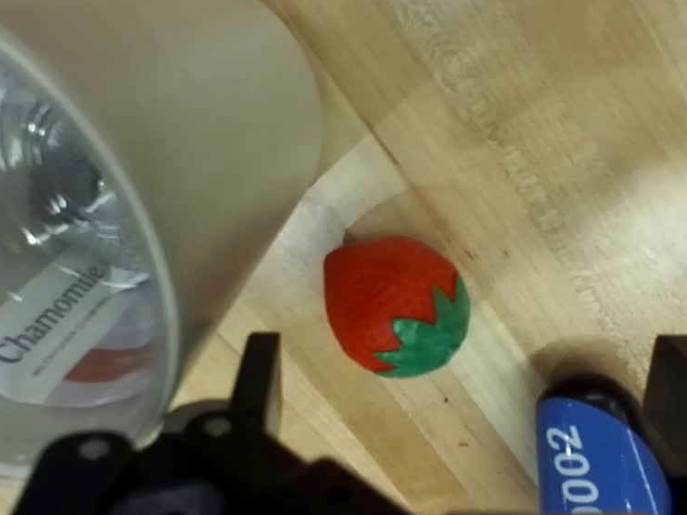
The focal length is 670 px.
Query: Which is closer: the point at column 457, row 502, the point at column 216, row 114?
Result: The nearer one is the point at column 216, row 114.
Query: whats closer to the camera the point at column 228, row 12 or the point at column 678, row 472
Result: The point at column 228, row 12 is in front.
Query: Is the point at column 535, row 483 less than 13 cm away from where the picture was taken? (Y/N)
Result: N
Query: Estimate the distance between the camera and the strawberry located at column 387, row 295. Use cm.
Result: Its depth is about 19.8 cm.
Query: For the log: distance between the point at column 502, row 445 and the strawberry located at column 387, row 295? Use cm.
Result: I'd say 9.3 cm.
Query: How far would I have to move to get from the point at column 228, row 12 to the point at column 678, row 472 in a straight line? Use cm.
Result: I get 19.4 cm.
